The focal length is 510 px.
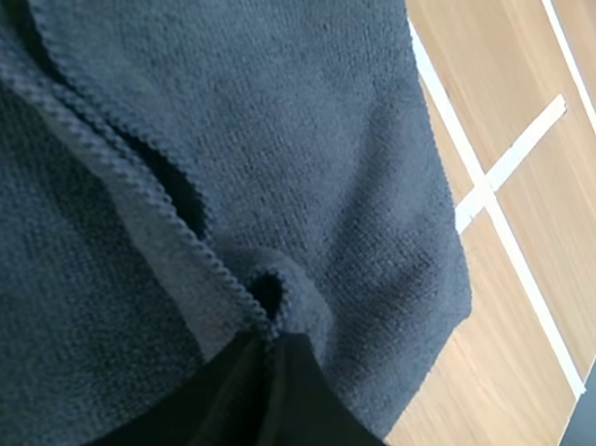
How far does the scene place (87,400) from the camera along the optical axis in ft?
0.419

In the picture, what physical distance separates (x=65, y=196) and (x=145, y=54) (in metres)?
0.045

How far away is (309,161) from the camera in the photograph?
0.551ft

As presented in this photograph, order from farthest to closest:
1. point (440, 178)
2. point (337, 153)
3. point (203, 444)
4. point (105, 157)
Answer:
point (440, 178), point (337, 153), point (105, 157), point (203, 444)

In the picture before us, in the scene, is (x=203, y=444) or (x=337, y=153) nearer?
(x=203, y=444)

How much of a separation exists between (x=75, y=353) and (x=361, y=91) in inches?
4.99

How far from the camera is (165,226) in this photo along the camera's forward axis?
0.410 feet

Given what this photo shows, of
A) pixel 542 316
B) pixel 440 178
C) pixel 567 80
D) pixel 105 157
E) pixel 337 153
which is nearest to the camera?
pixel 105 157

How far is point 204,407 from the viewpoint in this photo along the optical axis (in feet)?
0.275

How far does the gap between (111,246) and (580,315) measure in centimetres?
29.6

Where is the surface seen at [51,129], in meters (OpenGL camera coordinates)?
(-0.057, 0.022, -0.122)

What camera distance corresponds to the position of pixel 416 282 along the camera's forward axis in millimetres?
177

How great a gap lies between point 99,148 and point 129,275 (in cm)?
3.4

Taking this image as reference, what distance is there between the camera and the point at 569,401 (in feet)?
0.956

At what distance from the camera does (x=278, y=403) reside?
87 millimetres

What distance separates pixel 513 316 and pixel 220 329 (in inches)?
7.60

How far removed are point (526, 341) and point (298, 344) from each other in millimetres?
201

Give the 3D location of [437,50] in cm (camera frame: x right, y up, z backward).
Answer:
(7.1, 8.8, -25.8)

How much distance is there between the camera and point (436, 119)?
24.9cm

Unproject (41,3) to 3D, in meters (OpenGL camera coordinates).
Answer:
(-0.061, 0.052, -0.124)

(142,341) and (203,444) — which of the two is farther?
(142,341)

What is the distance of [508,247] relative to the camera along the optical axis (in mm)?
273

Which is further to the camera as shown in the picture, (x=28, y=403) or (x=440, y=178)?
(x=440, y=178)
